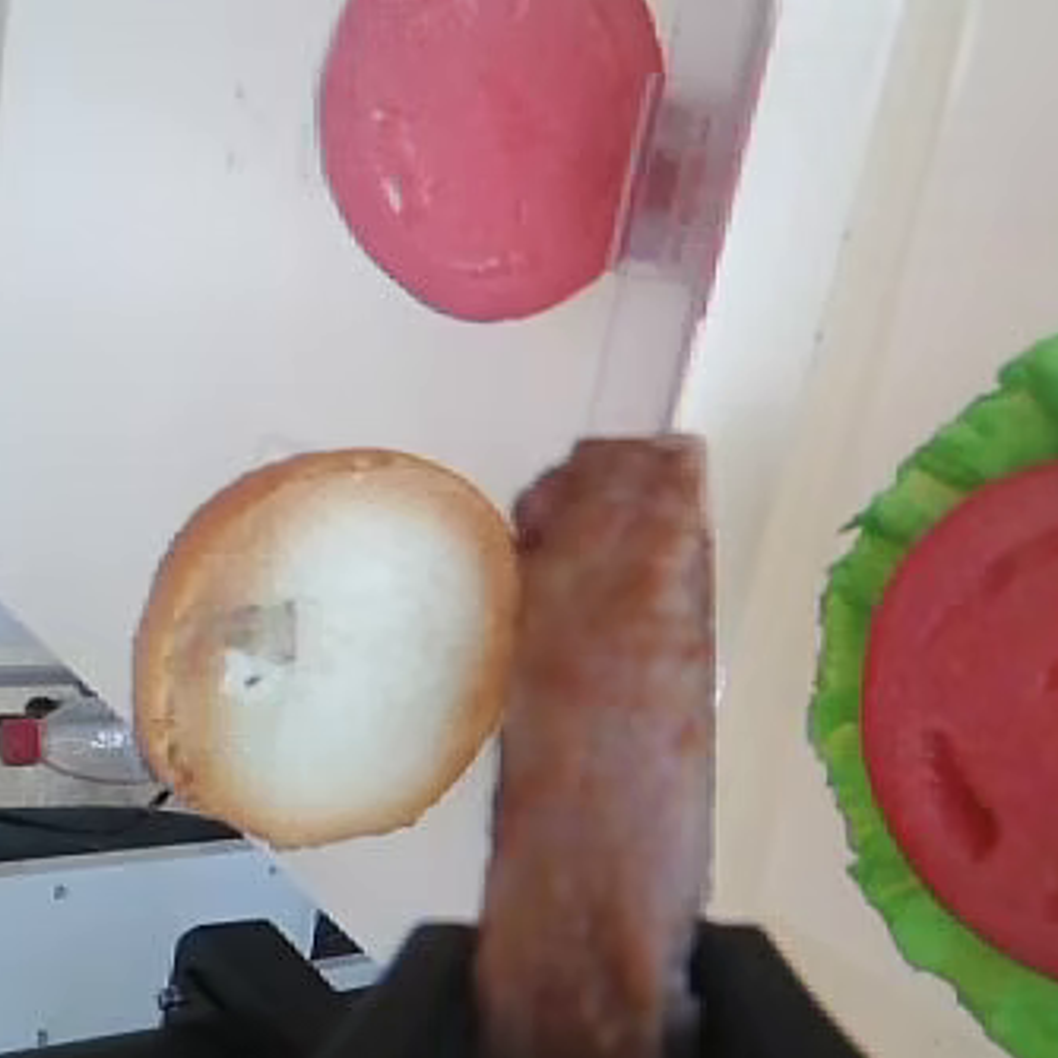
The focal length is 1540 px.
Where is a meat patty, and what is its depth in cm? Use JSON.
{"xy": [603, 796], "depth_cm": 9.9}
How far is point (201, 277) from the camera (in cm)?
52.1
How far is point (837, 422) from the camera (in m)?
0.31
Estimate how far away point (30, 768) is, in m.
1.11
